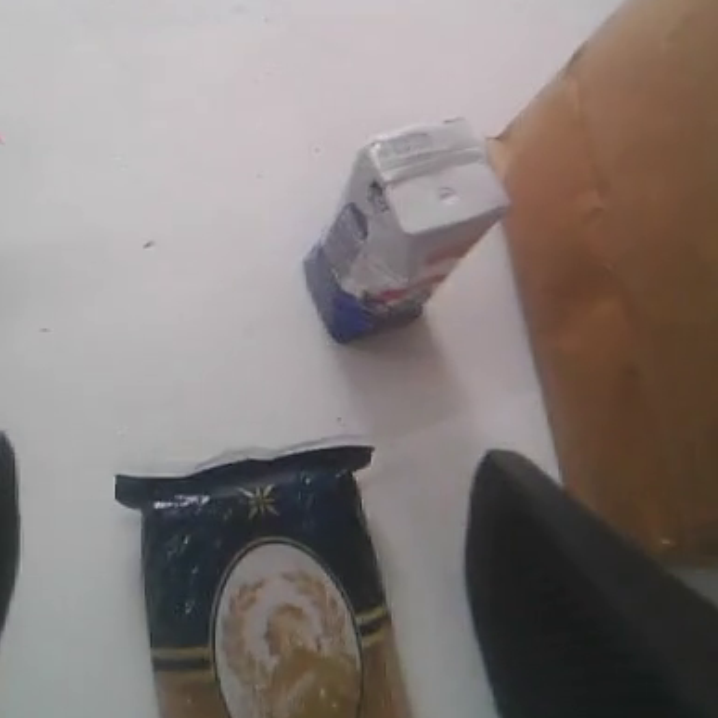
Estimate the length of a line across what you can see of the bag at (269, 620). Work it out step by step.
Physical size ≈ 8.3 cm
Opposite edges: (151, 639), (384, 603)
Size in the image = √((384 - 151)² + (639 - 603)²) = 236 px
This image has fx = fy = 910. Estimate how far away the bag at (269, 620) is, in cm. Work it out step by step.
Depth = focal length · physical size / size in the image = 910 · 8.3 / 236 = 32.0 cm
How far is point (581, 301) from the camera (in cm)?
37.0
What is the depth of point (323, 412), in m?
0.379
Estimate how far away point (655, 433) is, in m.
0.325
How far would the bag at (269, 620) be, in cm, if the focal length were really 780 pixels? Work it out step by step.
Depth = focal length · physical size / size in the image = 780 · 8.3 / 236 = 27.4 cm
